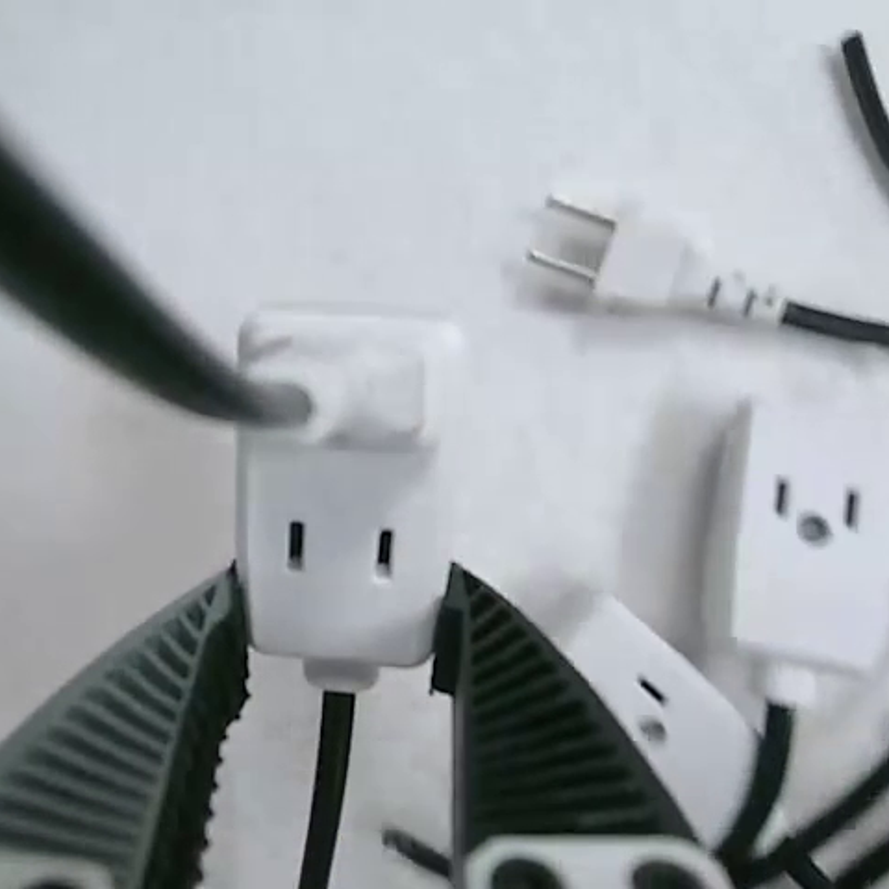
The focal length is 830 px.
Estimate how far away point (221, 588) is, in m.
0.121
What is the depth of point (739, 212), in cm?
18.2
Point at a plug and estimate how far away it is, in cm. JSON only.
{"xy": [801, 556], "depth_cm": 15.8}
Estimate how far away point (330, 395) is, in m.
0.100
